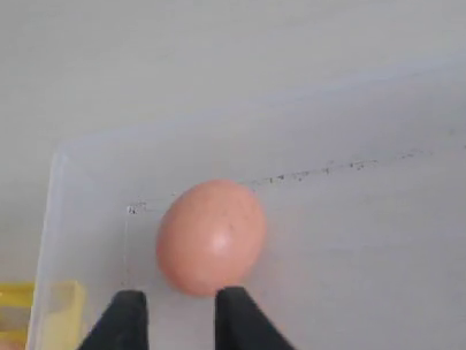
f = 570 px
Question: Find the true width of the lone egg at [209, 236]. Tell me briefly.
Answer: The lone egg at [209, 236] is approximately 4.6 centimetres in width.

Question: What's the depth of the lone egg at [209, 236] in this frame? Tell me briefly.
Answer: The range from the camera to the lone egg at [209, 236] is 22.8 centimetres.

